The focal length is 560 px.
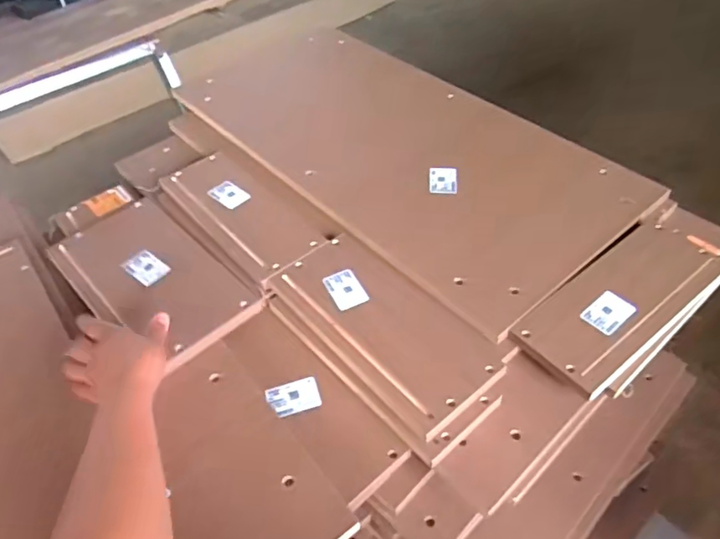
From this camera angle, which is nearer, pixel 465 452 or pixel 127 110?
pixel 465 452

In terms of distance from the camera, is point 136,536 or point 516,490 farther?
point 516,490

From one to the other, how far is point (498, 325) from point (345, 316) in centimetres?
18.5

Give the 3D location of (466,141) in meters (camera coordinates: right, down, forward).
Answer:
(0.174, -0.209, 0.910)

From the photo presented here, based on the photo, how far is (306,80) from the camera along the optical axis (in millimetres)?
1102

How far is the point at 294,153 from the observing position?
906 millimetres

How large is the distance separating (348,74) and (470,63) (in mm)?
1638

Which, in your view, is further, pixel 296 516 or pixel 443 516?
pixel 443 516

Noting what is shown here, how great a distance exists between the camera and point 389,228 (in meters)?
0.782

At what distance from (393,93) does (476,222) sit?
1.231ft

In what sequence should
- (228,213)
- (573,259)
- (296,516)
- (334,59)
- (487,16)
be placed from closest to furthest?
(296,516), (573,259), (228,213), (334,59), (487,16)

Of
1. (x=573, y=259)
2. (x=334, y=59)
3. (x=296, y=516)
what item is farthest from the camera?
(x=334, y=59)

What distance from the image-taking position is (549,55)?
239.8 centimetres

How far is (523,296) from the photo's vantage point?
2.271 feet

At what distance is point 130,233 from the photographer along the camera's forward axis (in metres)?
0.798

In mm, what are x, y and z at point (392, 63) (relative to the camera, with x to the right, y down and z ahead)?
(64, -412, 1114)

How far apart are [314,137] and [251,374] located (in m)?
0.447

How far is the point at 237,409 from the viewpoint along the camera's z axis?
0.631m

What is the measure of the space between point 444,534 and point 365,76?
2.711 ft

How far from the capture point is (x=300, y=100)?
1034 millimetres

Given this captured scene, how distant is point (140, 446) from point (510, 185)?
2.023 feet

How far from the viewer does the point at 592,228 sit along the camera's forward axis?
76.7cm

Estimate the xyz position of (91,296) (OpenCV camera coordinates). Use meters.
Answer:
(-0.356, 0.036, 0.740)
